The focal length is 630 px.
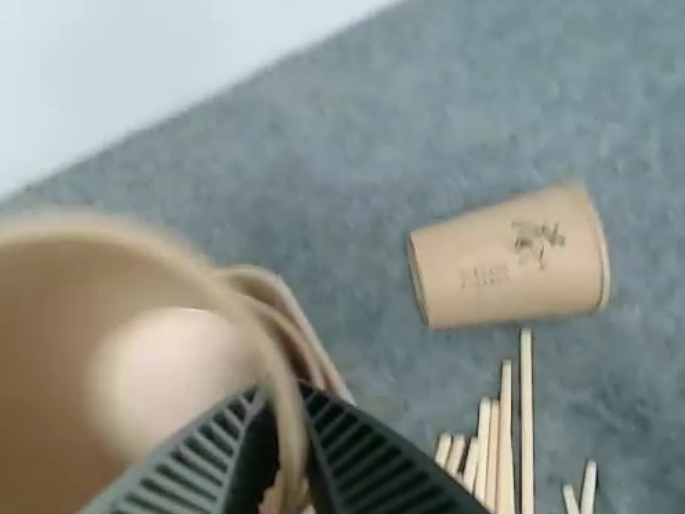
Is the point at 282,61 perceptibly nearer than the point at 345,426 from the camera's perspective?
No

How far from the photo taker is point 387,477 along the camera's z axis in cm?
9.5

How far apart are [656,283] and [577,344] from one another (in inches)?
1.98

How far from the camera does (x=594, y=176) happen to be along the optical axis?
31.3 centimetres

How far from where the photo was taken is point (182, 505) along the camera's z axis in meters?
0.089

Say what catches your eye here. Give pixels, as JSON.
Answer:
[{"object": "paper cup", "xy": [29, 354]}]

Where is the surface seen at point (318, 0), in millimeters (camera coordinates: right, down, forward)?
(-13, -132, 330)

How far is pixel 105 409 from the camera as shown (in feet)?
0.572

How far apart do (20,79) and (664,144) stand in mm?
320

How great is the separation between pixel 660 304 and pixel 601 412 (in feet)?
0.197

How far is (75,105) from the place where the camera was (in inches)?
12.06

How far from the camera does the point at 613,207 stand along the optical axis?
309 millimetres

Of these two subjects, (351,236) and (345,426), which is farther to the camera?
(351,236)

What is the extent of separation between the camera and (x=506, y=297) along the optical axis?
10.14 inches

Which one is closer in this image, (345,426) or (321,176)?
(345,426)

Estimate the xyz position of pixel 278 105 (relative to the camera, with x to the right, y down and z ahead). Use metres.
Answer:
(-0.032, -0.074, 0.312)

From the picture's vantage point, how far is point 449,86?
1.051ft

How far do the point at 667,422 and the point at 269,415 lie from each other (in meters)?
0.235
